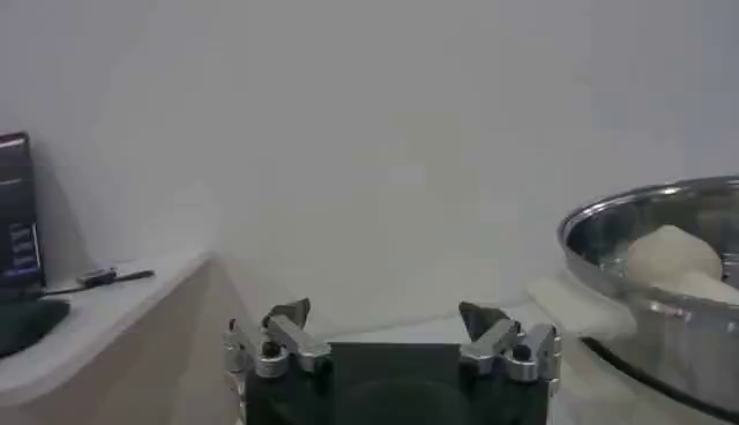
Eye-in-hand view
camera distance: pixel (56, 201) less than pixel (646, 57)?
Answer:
No.
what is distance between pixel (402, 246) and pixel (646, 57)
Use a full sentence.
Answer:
The straight-line distance between pixel (402, 246) and pixel (646, 57) is 459 mm.
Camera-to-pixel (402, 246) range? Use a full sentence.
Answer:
The camera sees pixel (402, 246) at a depth of 647 mm.
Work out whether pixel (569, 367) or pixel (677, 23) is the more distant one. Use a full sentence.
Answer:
Of pixel (569, 367) and pixel (677, 23), the camera is farther from pixel (677, 23).
